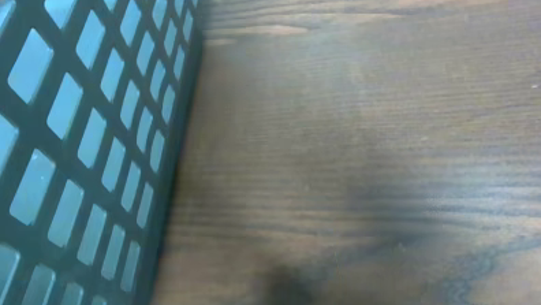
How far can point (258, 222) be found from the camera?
0.278m

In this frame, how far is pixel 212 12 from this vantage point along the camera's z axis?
39.4cm

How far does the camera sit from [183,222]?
0.288 m

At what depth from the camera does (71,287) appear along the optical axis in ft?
0.555

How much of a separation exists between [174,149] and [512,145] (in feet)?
0.692

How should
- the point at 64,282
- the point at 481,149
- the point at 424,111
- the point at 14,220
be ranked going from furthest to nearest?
the point at 424,111 > the point at 481,149 > the point at 64,282 > the point at 14,220

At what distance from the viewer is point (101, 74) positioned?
0.622 feet

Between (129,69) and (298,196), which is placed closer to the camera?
(129,69)

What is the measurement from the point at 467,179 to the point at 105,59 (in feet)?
0.693

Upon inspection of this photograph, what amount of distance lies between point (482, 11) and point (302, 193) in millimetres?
193

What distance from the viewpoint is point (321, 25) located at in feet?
1.181

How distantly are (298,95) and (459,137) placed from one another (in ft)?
0.366

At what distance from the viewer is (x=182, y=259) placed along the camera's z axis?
0.275 metres

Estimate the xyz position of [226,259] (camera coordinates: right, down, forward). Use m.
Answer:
(-0.028, 0.066, 0.269)

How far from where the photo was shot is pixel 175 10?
28.5 centimetres

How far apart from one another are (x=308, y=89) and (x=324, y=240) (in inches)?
4.58

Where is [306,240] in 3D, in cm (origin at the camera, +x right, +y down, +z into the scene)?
(2.1, 5.3, 26.6)

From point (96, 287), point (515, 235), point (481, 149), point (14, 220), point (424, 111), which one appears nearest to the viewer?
point (14, 220)

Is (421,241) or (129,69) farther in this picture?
(421,241)

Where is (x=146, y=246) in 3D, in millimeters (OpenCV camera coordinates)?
(-70, 54, 246)

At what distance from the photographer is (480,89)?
11.79 inches

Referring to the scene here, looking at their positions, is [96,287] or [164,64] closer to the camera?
[96,287]

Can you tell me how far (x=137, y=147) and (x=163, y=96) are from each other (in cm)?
4.7
